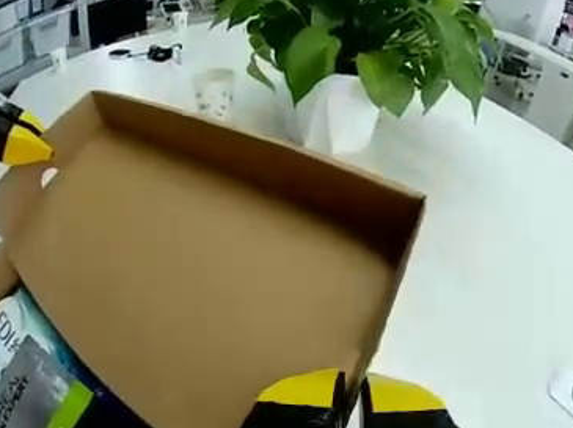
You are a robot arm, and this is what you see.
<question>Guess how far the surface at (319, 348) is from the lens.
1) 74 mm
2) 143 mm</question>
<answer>2</answer>
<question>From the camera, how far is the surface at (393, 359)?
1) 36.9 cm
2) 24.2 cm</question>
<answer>2</answer>
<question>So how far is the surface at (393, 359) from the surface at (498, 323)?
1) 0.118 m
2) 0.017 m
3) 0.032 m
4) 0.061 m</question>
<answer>1</answer>
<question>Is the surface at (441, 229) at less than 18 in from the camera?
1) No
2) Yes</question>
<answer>2</answer>
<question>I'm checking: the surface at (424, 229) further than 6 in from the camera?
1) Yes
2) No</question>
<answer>1</answer>
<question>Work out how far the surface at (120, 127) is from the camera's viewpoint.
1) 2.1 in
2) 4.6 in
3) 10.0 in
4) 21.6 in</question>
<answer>3</answer>
